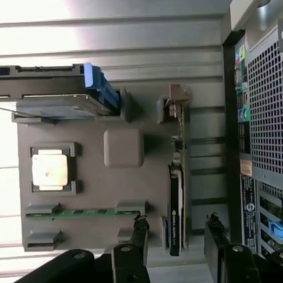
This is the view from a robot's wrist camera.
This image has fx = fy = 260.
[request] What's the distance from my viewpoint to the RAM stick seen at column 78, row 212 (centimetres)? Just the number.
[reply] 32.5
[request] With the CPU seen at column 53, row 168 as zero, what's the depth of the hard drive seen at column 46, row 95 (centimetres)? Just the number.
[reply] -13.6
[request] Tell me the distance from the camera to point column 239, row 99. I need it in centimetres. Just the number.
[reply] 30.8
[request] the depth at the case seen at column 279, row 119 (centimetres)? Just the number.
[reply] 21.4
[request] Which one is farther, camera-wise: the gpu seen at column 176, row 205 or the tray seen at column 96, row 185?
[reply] tray
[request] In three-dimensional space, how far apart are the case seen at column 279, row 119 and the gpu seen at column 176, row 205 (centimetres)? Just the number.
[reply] 12.6
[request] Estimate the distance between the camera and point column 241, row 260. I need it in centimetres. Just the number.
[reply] 9.3
